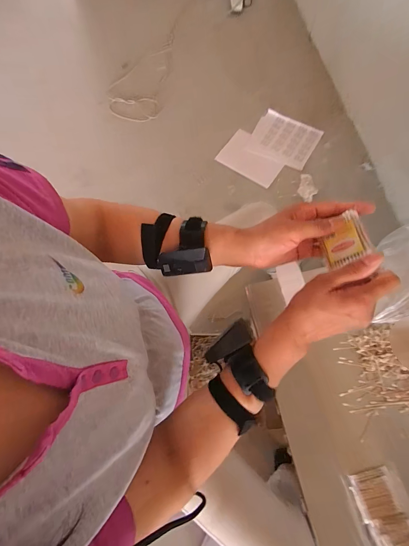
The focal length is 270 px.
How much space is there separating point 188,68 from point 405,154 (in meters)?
1.353

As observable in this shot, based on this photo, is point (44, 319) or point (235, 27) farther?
point (235, 27)

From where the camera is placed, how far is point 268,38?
1316 millimetres

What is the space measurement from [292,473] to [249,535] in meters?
0.410

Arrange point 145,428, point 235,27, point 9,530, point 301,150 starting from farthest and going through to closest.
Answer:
point 235,27 > point 301,150 > point 145,428 > point 9,530

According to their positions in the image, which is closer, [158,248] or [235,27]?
[158,248]

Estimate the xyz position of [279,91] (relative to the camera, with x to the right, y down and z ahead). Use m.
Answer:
(0.369, -0.894, 1.335)

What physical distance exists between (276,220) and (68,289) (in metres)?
0.253

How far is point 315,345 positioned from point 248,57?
1423 millimetres

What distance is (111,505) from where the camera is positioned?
0.215m

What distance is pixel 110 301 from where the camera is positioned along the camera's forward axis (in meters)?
0.280

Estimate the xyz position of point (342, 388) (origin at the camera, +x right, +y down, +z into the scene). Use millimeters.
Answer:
(298, 249, 585)

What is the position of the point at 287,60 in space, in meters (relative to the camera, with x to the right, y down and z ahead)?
(0.396, -1.013, 1.296)

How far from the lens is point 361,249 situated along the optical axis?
12.89 inches

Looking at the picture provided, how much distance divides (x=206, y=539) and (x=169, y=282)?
32.94 inches

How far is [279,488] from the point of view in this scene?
664mm

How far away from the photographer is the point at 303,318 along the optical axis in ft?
1.074

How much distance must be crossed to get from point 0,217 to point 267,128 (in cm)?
138.7

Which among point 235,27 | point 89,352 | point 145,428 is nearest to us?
point 89,352

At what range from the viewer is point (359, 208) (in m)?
0.346

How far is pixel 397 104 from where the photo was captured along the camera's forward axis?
1499 mm

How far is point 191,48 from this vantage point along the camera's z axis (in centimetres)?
140.8

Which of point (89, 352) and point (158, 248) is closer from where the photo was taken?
point (89, 352)
